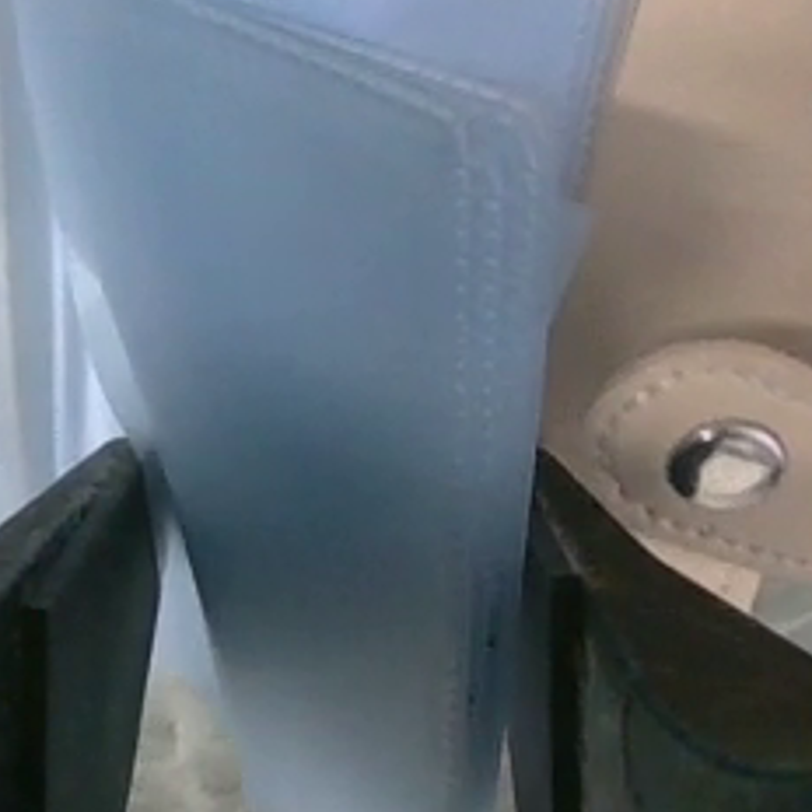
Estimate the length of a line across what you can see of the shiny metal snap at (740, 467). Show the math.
Real span ≈ 1.3 cm
Edge pixels: (666, 467), (785, 467)
Span in the image = 785 − 666 = 119 px
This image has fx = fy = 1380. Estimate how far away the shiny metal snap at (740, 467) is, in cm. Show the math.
Depth = focal length × real span / span in the image = 1380 × 1.3 / 119 = 15.1 cm
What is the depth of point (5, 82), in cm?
13.1
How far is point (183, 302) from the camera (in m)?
0.125
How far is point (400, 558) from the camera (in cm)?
12.5
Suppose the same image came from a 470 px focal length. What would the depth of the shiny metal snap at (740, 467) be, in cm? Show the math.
Depth = focal length × real span / span in the image = 470 × 1.3 / 119 = 5.1 cm
